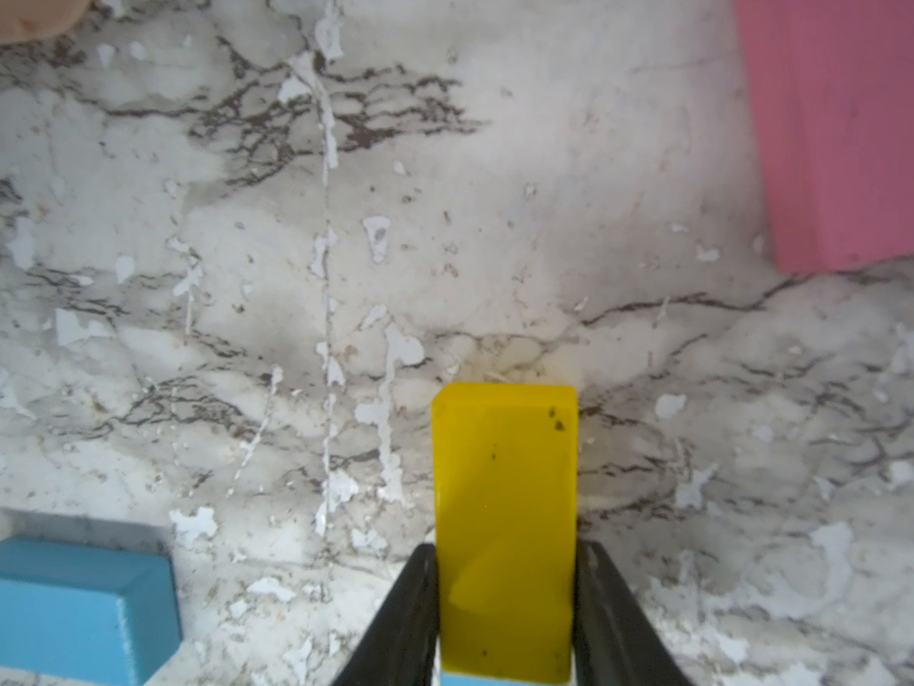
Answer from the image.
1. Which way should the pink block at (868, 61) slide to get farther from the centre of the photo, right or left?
Right
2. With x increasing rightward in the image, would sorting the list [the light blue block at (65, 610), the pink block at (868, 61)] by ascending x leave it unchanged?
Yes
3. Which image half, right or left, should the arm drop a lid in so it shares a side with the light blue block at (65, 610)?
Left
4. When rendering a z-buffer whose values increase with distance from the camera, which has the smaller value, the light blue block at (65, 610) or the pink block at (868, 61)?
The pink block
